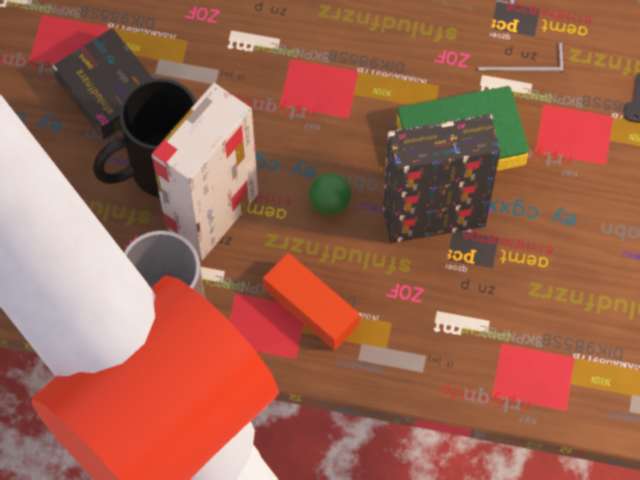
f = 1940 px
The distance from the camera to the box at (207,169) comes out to 1.7 metres.
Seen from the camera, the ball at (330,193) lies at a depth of 1.8 metres.
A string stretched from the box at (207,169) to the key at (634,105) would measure 0.5 metres.
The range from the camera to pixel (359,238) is 1.8 metres.
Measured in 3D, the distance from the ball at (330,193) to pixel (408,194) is 0.1 metres.
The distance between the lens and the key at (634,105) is 1.9 metres.
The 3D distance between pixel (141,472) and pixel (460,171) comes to 0.6 metres.
